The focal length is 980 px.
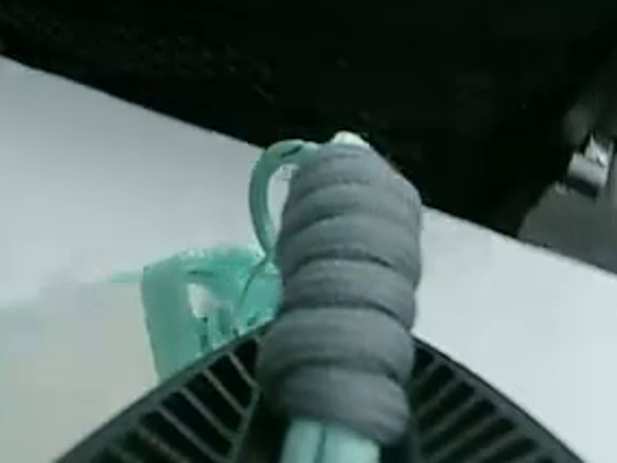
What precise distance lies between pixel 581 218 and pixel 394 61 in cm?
92.2

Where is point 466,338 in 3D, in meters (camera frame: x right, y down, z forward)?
(0.074, 0.050, 0.458)

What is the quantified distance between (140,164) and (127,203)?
2.3cm

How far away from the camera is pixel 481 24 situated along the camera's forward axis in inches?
22.10

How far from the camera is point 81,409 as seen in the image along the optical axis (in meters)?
0.40

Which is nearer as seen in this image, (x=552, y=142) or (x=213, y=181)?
(x=213, y=181)

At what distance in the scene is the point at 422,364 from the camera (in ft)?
0.41

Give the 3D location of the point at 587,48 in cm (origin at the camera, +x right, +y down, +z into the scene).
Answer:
(16.2, -10.6, 55.5)

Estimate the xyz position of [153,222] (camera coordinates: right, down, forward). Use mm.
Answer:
(-71, -4, 456)

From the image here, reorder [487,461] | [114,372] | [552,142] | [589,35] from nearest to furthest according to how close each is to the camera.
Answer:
[487,461] → [114,372] → [589,35] → [552,142]

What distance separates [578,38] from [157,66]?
0.29m

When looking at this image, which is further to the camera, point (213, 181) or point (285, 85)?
point (285, 85)

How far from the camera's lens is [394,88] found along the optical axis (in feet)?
2.09

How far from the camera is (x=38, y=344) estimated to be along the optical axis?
1.351 ft

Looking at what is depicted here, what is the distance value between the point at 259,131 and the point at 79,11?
5.78 inches

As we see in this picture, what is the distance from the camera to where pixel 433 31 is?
58.1 centimetres

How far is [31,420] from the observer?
1.293ft

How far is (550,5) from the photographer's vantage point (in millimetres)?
524

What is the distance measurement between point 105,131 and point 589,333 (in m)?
0.26

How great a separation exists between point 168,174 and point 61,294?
80 mm

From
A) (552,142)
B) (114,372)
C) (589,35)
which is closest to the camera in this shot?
(114,372)

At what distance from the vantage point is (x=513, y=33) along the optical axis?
0.56 metres

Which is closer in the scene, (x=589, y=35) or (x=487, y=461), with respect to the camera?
(x=487, y=461)
